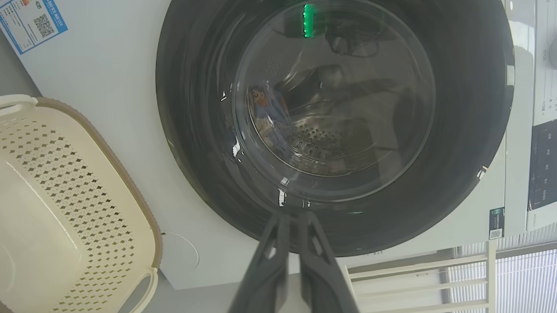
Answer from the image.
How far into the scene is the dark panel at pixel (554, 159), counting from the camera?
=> ~39.4 centimeters
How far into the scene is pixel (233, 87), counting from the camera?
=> ~42.0 centimeters
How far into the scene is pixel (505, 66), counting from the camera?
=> ~32.2 centimeters
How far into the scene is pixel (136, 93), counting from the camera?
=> ~45.3 centimeters
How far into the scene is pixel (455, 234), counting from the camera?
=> ~46.4 centimeters
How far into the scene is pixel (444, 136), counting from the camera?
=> ~38.3 centimeters
